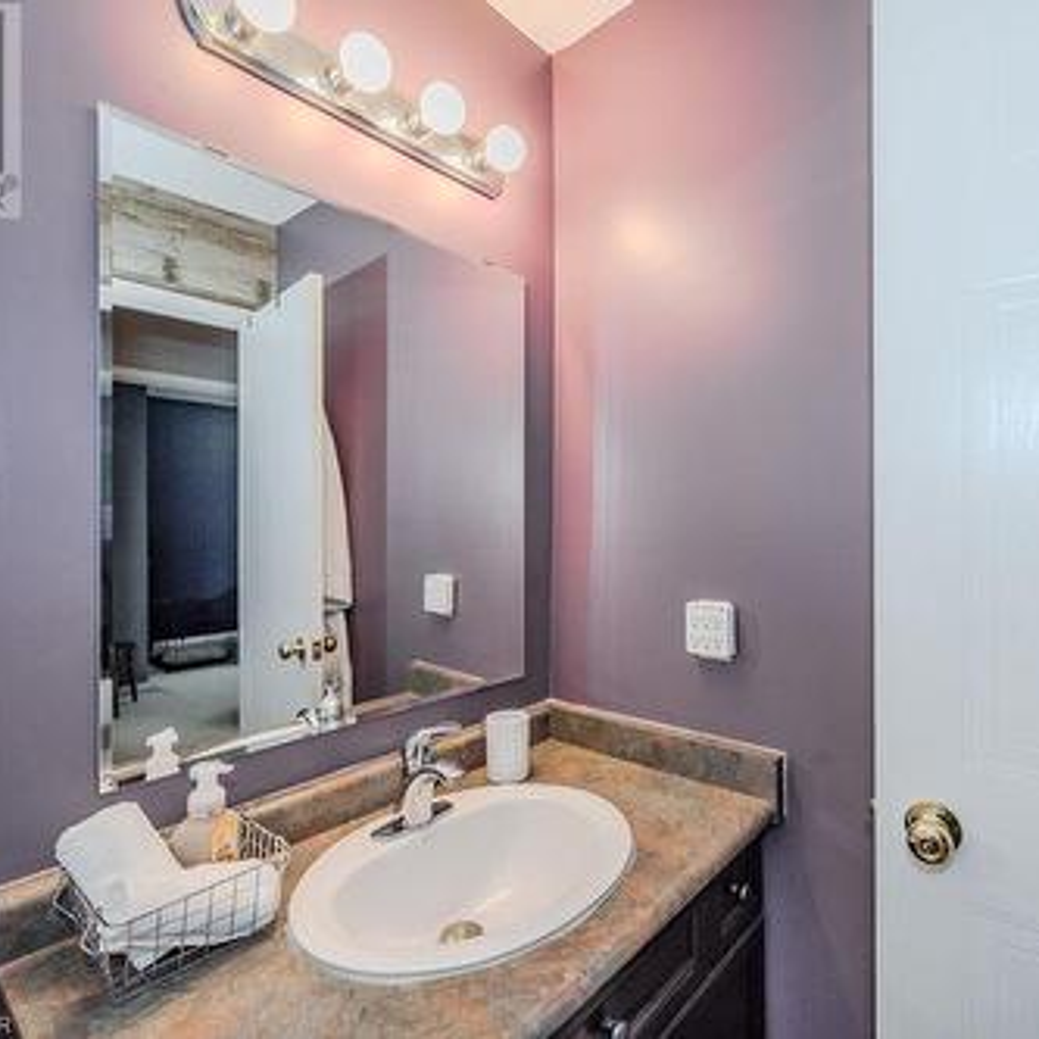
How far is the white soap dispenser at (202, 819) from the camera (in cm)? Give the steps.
Edge pixels: (205, 760), (204, 863)
True size ~ 13.4 cm
Size in the image = sqrt((205 - 204)**2 + (863 - 760)**2) = 103 px
Focal length ~ 650 px
Depth = focal length * true size / size in the image = 650 * 13.4 / 103 = 84.6 cm
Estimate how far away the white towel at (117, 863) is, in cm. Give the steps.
Edge pixels: (87, 816), (148, 908)
True size ~ 12.0 cm
Size in the image = sqrt((148 - 87)**2 + (908 - 816)**2) = 110 px
Depth = focal length * true size / size in the image = 650 * 12.0 / 110 = 70.9 cm
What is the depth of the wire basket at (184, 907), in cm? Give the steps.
Edge pixels: (55, 896), (282, 896)
True size ~ 24.4 cm
Size in the image = 282 - 55 = 227 px
Depth = focal length * true size / size in the image = 650 * 24.4 / 227 = 69.9 cm
